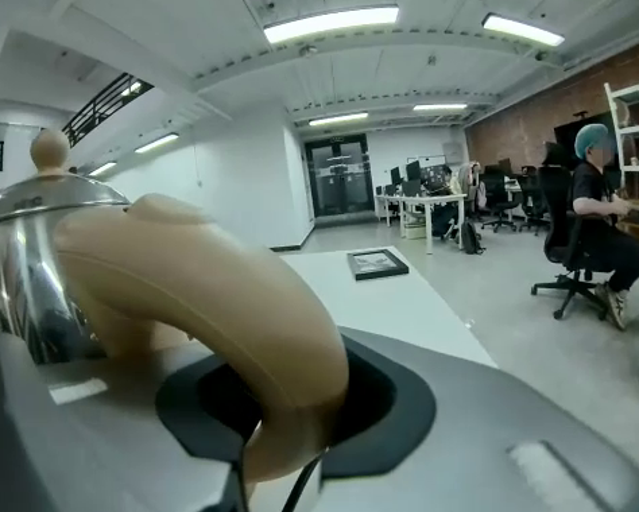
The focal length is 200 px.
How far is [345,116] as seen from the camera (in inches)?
132.26

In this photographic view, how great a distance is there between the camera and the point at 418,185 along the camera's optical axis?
8.454ft

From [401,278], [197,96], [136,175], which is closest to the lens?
[401,278]

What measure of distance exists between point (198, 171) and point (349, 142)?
3492 mm

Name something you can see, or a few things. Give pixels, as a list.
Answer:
- tan handle (197, 293)

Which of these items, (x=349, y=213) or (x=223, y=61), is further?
(x=349, y=213)

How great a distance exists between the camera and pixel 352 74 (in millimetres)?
2518

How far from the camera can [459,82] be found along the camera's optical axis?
8.869ft

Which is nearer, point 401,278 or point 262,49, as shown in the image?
point 401,278

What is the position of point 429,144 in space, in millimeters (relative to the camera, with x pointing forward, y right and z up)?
(4297, 2782, 2670)

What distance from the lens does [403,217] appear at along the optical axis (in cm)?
349.1

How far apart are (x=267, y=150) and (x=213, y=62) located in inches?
68.97

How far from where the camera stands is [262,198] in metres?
3.59

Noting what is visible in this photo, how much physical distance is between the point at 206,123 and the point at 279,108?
1.55m

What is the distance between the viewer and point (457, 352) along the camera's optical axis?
193mm

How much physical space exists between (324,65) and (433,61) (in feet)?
5.67

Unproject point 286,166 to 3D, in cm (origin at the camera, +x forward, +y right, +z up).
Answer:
(338.3, -58.4, 160.1)

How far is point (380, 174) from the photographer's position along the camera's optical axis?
4.61m
